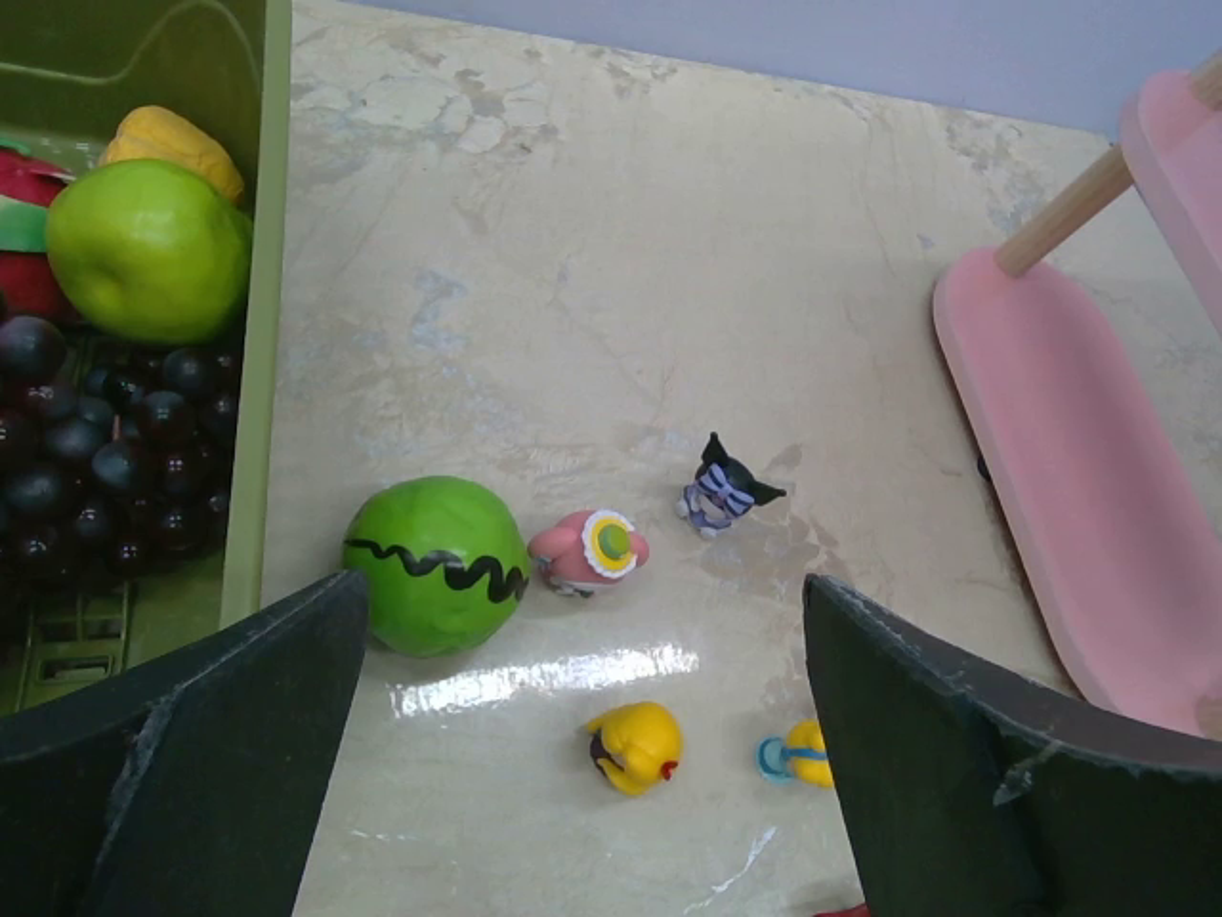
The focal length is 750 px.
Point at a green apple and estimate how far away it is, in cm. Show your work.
Location: (146, 247)
Opposite edges: (148, 161), (148, 342)
Apparent span = 342 - 161 = 181 px
True span ≈ 6.8 cm
Depth = focal length · true span / apparent span = 750 · 6.8 / 181 = 28.2 cm
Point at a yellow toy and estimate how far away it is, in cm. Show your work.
Location: (634, 740)
Opposite edges: (618, 708), (655, 781)
Apparent span = √((655 - 618)² + (781 - 708)²) = 82 px
True span ≈ 3.5 cm
Depth = focal length · true span / apparent span = 750 · 3.5 / 82 = 32.0 cm
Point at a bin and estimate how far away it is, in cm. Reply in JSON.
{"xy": [205, 58], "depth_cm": 34.0}
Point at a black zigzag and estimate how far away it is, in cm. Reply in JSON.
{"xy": [461, 577], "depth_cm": 30.3}
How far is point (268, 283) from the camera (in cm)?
23.0
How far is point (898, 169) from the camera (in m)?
0.66
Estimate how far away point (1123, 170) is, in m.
0.48
